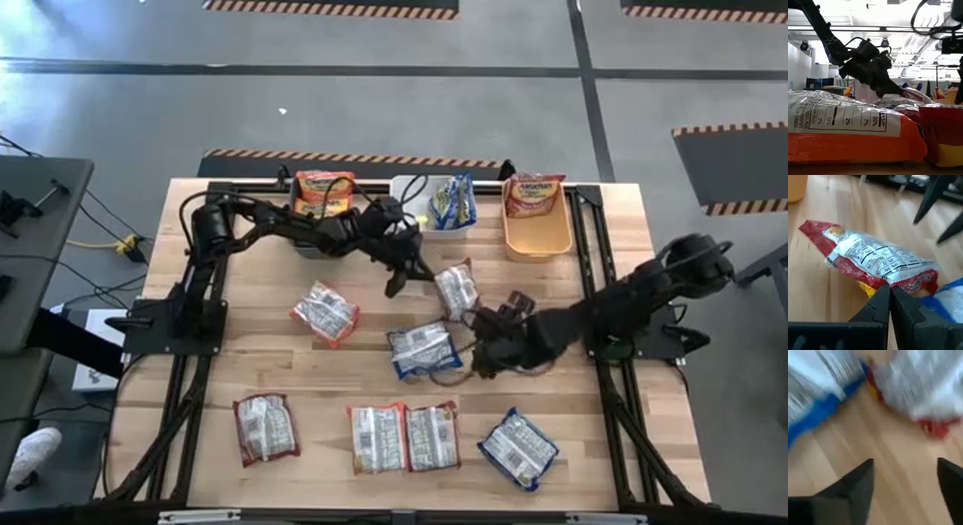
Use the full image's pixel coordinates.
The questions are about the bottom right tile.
The horizontal offset in the image from the tool tip to the blue-edged packet at pixel (792, 403) is 8.1 cm left.
Projected onto the approach axis, the distance from the fingertips to the blue-edged packet at pixel (792, 403) comes to 1.6 cm.
